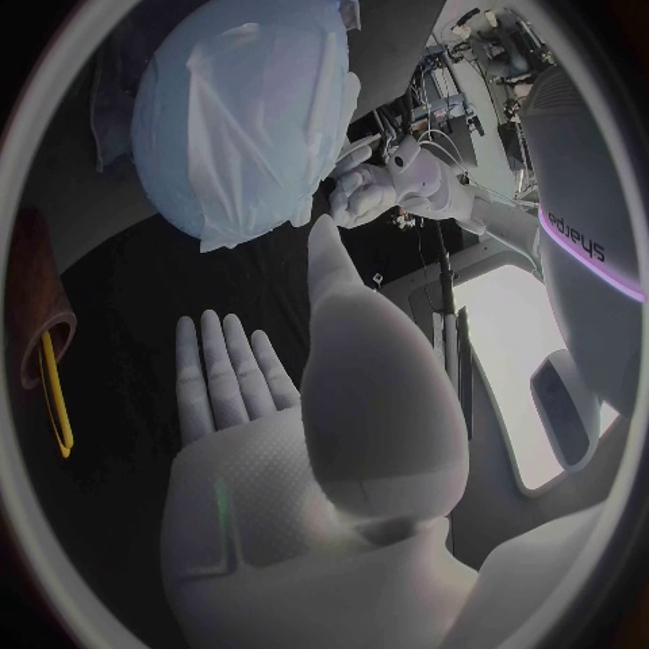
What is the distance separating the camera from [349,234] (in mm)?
2723
